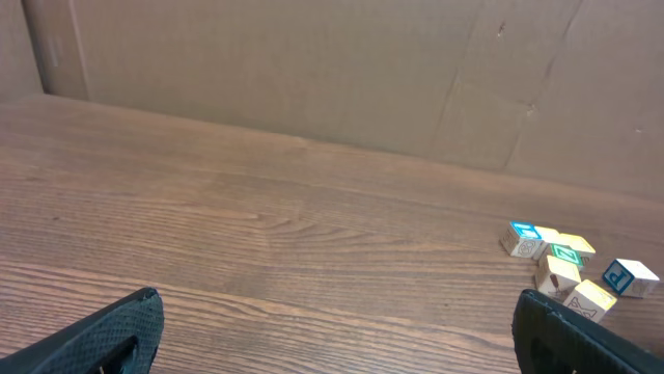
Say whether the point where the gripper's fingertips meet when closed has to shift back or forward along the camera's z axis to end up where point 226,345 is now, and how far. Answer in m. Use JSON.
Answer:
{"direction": "forward", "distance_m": 0.158}

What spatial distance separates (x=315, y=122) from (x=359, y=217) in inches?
9.96

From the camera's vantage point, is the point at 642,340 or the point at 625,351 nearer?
the point at 625,351

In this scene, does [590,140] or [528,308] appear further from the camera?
[590,140]

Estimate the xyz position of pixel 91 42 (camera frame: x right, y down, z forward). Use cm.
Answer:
(-41.9, -25.4, 57.9)

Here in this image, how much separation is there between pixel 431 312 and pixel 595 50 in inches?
19.81

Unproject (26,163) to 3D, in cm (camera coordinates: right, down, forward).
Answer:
(-38.0, -3.1, 41.2)

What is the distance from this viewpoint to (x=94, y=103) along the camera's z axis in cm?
62.0

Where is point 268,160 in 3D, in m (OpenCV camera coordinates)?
(-0.101, -0.043, 0.524)

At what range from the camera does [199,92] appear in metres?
0.61

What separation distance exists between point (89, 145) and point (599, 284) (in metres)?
0.68

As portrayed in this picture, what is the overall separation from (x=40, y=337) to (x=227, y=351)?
0.13 meters

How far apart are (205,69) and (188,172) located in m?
0.23

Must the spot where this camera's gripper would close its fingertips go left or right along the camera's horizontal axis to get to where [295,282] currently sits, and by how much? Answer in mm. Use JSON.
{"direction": "left", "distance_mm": 35}

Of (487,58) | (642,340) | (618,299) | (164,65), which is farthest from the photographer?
(164,65)

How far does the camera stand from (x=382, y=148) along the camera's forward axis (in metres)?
0.63

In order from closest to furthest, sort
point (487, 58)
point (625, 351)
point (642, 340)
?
1. point (625, 351)
2. point (642, 340)
3. point (487, 58)

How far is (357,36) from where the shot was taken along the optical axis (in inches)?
21.14

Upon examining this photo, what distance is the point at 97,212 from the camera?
35.7 centimetres

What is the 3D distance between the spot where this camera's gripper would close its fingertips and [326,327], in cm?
20.4

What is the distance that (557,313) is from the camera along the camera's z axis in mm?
74

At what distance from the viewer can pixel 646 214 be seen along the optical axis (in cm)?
57.5

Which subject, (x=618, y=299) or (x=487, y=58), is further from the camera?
(x=487, y=58)

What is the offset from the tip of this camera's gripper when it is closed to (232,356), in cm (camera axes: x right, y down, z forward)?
(-7.3, 9.1, 15.2)

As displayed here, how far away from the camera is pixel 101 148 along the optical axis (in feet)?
1.55

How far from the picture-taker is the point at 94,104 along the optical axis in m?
0.60

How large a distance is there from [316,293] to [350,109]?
1.225 ft
